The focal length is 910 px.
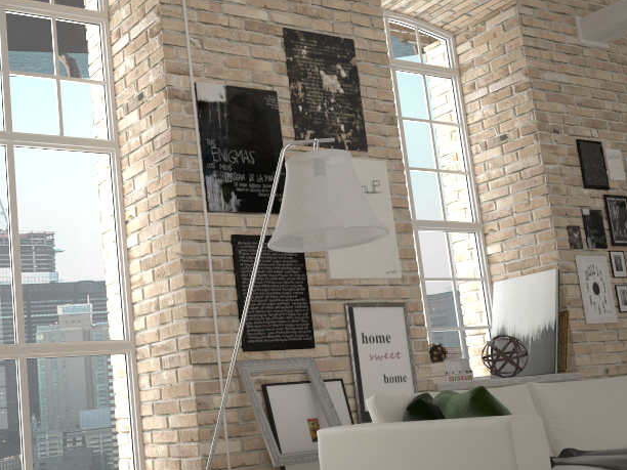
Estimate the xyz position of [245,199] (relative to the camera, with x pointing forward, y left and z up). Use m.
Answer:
(5.37, 0.40, 0.21)

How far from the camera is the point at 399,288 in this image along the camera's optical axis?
6005 mm

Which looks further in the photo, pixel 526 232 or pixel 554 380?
pixel 526 232

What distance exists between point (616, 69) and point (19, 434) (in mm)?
5727

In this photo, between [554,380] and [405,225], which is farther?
[554,380]

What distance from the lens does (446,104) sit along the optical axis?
25.4 ft

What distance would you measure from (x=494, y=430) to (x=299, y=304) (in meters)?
2.28

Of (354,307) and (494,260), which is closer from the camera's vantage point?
(354,307)

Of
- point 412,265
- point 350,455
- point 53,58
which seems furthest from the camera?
point 412,265

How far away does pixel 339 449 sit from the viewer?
3925 mm

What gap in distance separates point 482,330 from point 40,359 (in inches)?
145

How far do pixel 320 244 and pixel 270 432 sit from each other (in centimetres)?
164

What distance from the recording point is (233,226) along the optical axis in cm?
530

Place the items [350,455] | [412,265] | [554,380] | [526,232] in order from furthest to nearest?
1. [526,232]
2. [554,380]
3. [412,265]
4. [350,455]

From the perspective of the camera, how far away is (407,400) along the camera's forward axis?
162 inches

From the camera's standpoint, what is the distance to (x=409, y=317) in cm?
601

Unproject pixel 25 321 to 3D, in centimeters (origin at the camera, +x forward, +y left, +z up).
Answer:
(510, 166, -50)

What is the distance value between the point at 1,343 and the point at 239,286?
4.57 ft

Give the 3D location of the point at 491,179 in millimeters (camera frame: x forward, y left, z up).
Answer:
(7572, -1391, 437)

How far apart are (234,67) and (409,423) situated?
274cm

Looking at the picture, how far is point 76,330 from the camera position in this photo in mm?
5284

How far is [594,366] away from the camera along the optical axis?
23.1 feet

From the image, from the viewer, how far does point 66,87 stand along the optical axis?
560cm
